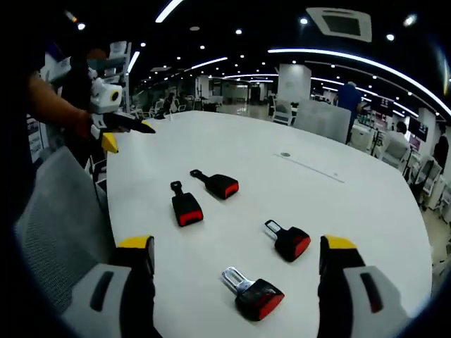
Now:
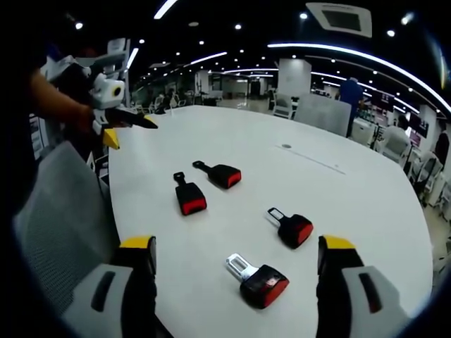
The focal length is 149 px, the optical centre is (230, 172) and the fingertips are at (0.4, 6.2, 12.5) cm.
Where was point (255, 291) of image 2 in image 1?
[250, 304]
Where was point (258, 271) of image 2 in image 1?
[253, 285]
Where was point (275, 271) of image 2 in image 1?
[270, 285]
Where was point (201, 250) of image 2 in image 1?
[198, 262]
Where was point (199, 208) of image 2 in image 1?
[195, 220]
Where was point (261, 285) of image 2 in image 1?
[256, 299]
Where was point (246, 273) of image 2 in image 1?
[241, 286]
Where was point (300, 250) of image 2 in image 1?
[297, 263]
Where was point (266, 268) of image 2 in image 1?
[262, 282]
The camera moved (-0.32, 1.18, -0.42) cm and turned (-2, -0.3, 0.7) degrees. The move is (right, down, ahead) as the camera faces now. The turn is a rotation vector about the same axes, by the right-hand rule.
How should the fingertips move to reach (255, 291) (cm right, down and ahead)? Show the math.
Match in image 1: (250, 304)
Lens distortion: too large to triangulate
Depth ≈ 12.8 cm
Right of the camera ≈ 2.8 cm
Down from the camera ≈ 13.4 cm
From the fingertips = (right, down, depth) - fingertips = (2.8, 13.4, 12.8) - (0.4, 6.2, 12.5) = (2.4, 7.2, 0.3) cm
Is that point where the fingertips would close? no
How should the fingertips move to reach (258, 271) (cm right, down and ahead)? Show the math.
Match in image 1: (253, 285)
Lens distortion: too large to triangulate
Depth ≈ 15.2 cm
Right of the camera ≈ 3.3 cm
Down from the camera ≈ 12.1 cm
From the fingertips = (right, down, depth) - fingertips = (3.3, 12.1, 15.2) - (0.4, 6.2, 12.5) = (2.9, 5.9, 2.7) cm
Is that point where the fingertips would close? no
